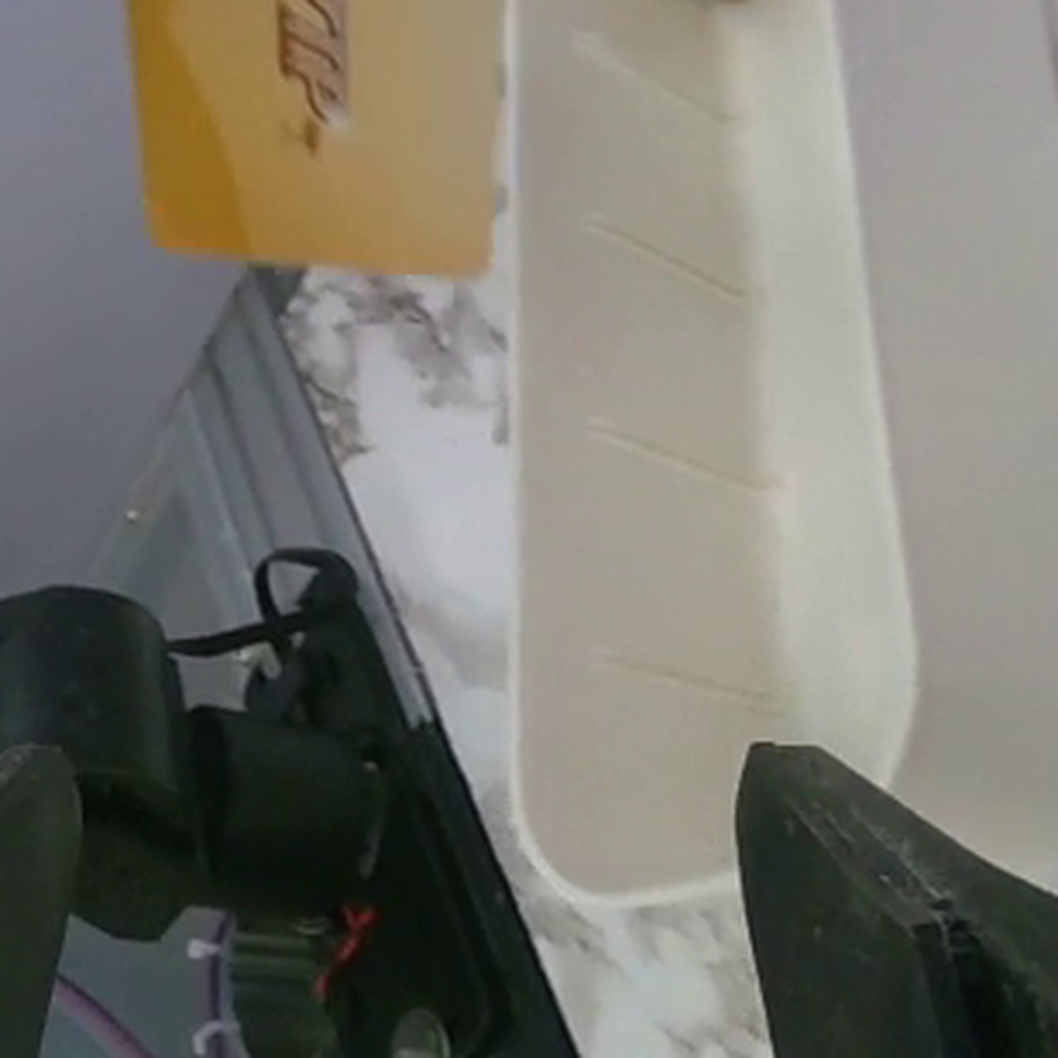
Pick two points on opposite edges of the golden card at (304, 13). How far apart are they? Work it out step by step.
Physical size ≈ 5.2 cm
Endpoints: (128, 13), (499, 13)
Apparent size = 499 - 128 = 371 px
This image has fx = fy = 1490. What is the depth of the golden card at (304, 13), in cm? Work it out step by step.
Depth = focal length · physical size / apparent size = 1490 · 5.2 / 371 = 20.9 cm
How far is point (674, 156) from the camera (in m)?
0.39
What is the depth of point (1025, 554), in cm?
25.7
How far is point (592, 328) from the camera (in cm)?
35.5
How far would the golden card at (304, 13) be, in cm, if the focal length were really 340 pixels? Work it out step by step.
Depth = focal length · physical size / apparent size = 340 · 5.2 / 371 = 4.8 cm
